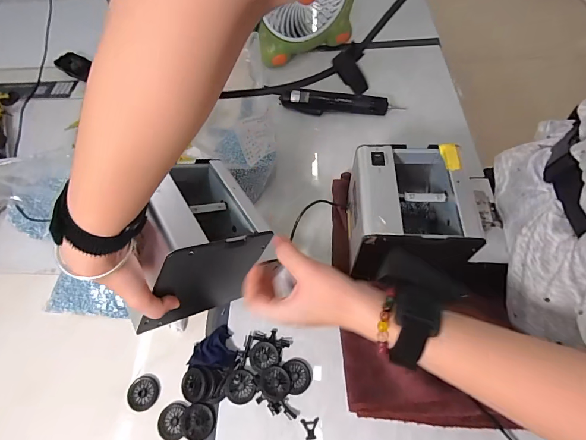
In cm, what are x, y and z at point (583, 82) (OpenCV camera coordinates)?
(50.1, -24.0, 60.1)

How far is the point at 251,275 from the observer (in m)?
0.34

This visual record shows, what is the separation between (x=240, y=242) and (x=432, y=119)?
472 millimetres

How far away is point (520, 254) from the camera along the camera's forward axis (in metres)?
0.38

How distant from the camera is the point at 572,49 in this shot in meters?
0.56

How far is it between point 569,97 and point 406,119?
293 mm

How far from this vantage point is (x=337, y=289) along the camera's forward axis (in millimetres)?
289

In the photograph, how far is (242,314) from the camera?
465mm

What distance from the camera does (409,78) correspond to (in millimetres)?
670

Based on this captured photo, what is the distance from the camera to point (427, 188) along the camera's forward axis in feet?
1.50

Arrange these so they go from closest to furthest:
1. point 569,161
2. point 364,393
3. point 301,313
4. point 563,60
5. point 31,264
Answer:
point 301,313, point 569,161, point 364,393, point 31,264, point 563,60

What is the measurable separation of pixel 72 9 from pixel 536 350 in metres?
1.18

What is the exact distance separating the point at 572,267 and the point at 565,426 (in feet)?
0.48

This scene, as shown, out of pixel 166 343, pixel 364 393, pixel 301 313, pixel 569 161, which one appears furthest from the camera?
pixel 166 343

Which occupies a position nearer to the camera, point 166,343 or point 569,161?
point 569,161

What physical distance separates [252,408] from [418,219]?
0.31 metres

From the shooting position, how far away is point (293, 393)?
42.4cm

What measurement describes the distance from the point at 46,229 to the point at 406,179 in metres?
0.51

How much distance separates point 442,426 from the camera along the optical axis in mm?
402

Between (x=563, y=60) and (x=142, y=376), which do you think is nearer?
(x=142, y=376)

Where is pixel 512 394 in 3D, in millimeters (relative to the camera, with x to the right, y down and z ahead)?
(158, 126, 262)

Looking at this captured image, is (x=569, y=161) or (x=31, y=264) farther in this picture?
(x=31, y=264)

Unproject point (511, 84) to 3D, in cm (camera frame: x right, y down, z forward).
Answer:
(39.9, -25.1, 63.1)
